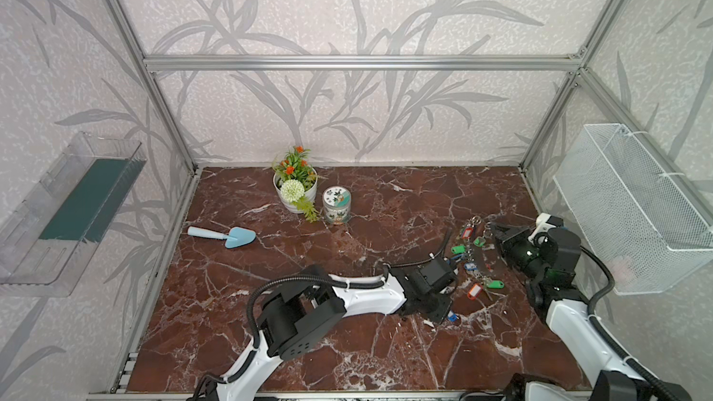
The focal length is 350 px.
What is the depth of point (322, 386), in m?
0.79
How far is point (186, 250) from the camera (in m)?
1.03
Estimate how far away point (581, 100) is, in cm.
101.1
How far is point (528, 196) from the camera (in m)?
1.17
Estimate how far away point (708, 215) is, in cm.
63.4
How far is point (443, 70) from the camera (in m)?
1.02
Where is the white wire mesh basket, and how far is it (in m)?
(647, 232), 0.641 m
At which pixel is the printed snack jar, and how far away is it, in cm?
(336, 200), 103.4 cm
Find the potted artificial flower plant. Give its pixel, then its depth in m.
(296, 177), 1.006 m
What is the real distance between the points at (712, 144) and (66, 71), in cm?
128.0
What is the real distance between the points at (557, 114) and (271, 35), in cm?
88.1
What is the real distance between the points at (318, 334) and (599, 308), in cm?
83.5
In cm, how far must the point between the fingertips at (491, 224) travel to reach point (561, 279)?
22.4
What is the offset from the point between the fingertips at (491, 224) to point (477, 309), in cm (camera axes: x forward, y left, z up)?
5.4, 1.6, -22.5
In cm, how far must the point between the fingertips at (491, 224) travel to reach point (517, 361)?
32.5
